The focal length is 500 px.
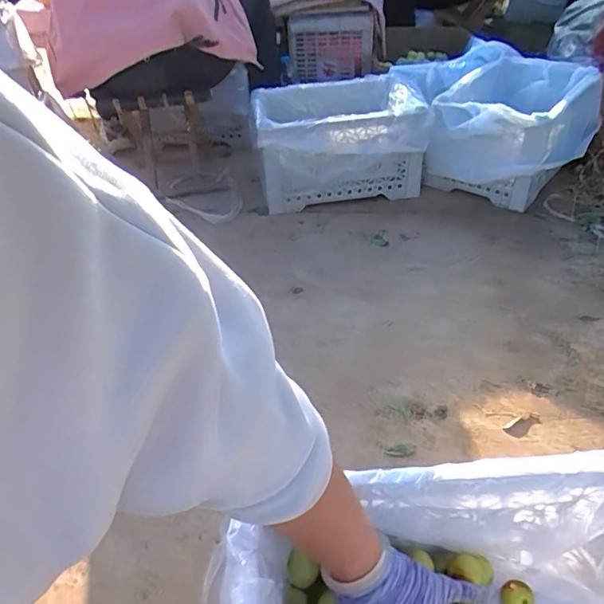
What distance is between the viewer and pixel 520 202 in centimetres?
134.4

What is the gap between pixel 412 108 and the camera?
1.216 metres

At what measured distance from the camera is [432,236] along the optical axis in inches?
49.11

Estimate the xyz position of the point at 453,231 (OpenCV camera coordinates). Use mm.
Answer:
(377, -176, 1259)

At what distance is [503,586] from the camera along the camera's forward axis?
581 mm

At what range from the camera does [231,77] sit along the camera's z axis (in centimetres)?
148.0

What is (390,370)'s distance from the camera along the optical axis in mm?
929

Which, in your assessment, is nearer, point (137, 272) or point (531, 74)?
point (137, 272)

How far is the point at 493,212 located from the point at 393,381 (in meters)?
0.644

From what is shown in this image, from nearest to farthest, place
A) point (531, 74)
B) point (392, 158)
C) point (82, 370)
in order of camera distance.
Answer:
point (82, 370) < point (392, 158) < point (531, 74)

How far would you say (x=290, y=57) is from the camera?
165.3 centimetres

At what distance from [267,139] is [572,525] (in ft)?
3.302

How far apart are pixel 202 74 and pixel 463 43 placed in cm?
100.0

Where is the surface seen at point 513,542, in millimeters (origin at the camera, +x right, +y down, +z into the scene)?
(240, 273, 573)

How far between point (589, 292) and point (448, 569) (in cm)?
75.7

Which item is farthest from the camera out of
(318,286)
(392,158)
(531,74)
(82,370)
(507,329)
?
(531,74)

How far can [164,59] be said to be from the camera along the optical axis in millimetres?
1226

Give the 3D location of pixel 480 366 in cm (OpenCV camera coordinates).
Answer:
(33.1, 11.9, 93.4)

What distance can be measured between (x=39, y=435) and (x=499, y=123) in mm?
1302

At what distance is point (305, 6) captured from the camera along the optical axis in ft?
4.923

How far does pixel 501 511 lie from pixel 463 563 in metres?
0.078

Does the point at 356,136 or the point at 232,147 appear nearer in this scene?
the point at 356,136

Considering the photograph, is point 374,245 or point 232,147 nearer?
point 374,245
